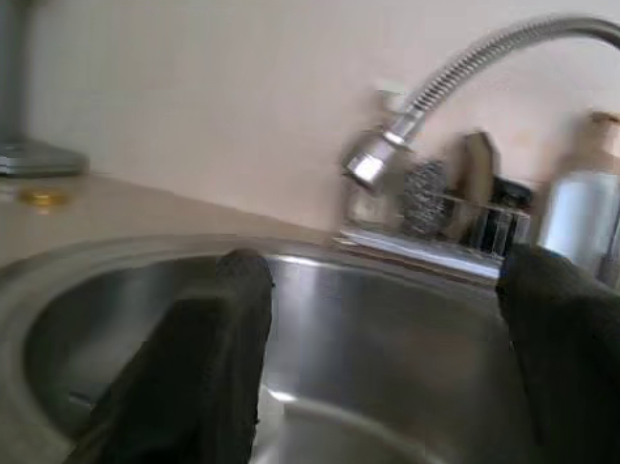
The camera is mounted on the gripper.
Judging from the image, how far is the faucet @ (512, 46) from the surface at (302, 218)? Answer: 33.9 cm
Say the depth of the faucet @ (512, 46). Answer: 37.8 cm
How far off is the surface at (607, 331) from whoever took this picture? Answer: 6.4 cm
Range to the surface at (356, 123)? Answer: 60.9 cm
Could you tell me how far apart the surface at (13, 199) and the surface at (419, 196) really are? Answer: 42.2 cm
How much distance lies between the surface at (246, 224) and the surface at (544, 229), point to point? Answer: 32.6 cm
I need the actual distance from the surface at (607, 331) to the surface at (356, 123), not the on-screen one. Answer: 56.3 cm
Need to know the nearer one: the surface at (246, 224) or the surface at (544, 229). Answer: The surface at (544, 229)
